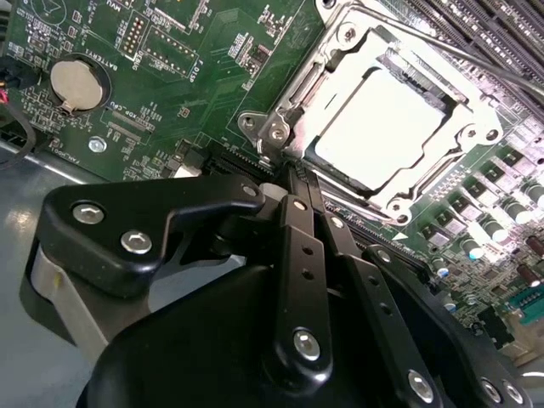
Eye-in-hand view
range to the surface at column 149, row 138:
15.3 centimetres.
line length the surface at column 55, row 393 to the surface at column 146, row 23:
24.9 centimetres.
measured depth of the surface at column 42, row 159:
15.2 centimetres.
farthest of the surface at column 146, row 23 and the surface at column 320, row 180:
The surface at column 320, row 180.
